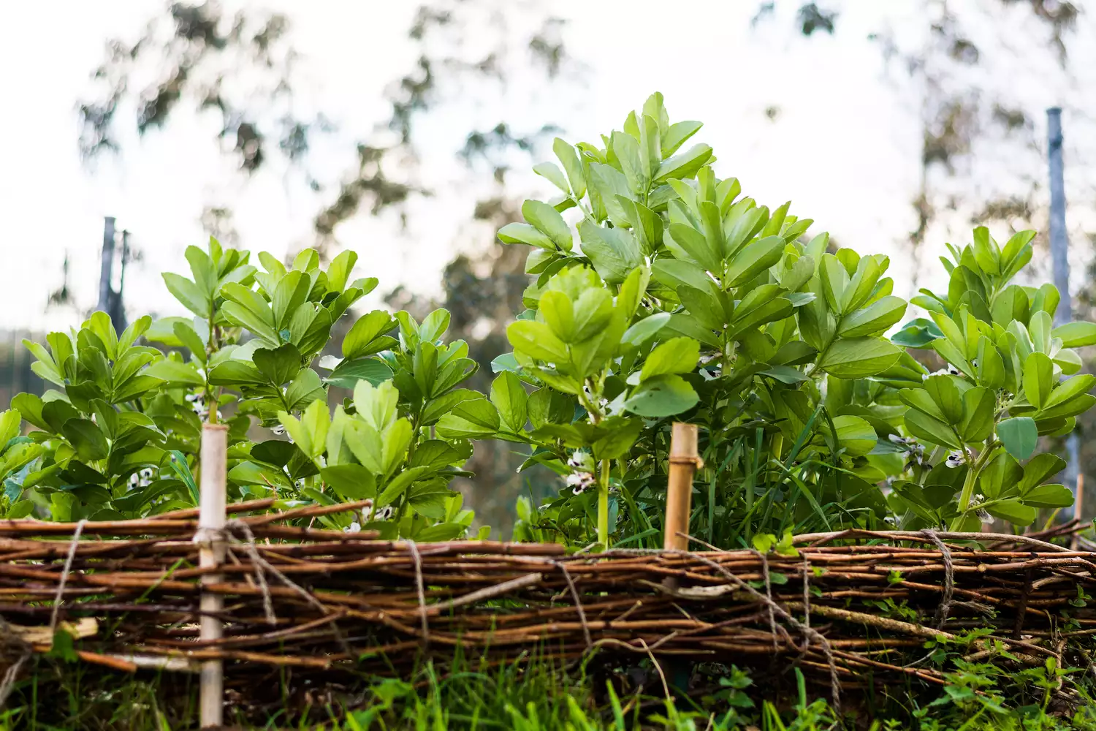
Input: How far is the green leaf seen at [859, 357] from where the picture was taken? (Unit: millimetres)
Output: 1040 millimetres.
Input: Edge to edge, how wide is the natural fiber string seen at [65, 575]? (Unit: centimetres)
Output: 0.4 centimetres.
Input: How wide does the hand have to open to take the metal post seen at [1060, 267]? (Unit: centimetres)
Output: 3.3 centimetres.
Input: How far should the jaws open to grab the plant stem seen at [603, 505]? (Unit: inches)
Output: 0.4 inches.
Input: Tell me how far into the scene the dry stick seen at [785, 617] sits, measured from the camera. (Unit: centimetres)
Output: 91.4 centimetres.
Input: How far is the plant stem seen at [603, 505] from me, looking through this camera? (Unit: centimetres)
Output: 96.7 centimetres.
